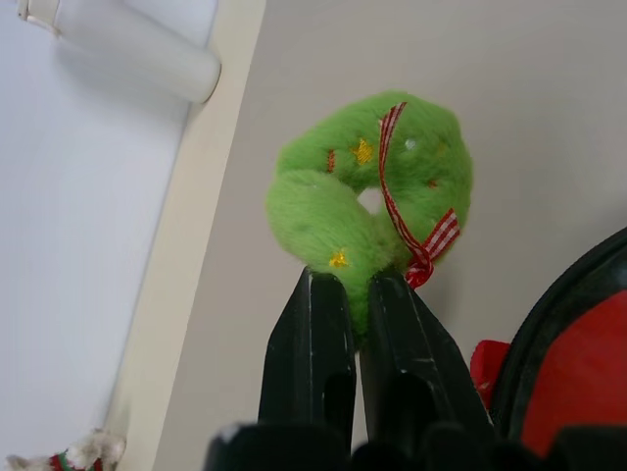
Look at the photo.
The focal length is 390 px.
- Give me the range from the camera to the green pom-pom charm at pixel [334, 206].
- 0.086 m
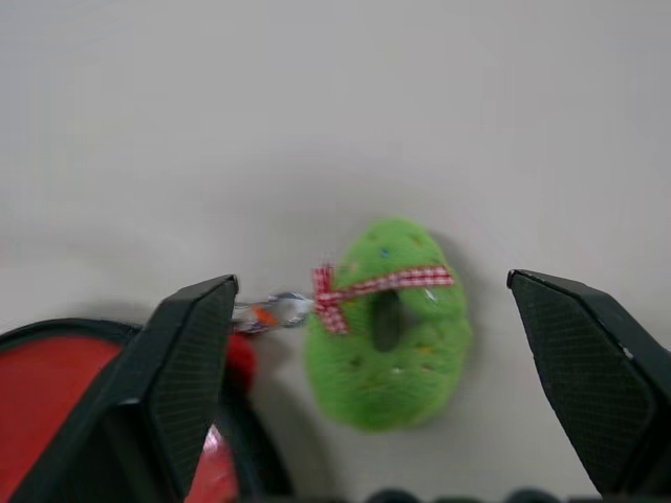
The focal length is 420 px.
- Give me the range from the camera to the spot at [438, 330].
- 0.143 m
